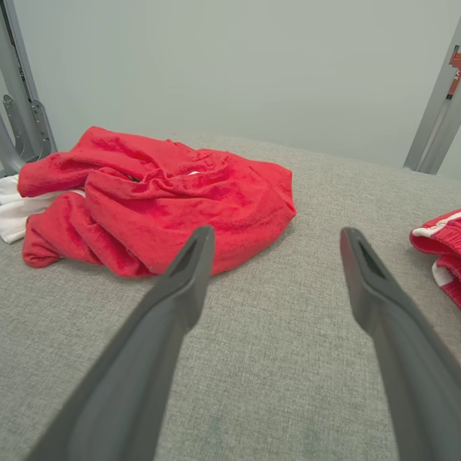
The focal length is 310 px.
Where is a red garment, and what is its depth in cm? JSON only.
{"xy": [163, 187], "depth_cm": 22.6}
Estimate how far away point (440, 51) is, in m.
0.58
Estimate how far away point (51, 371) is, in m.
0.17
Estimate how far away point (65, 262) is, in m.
0.23
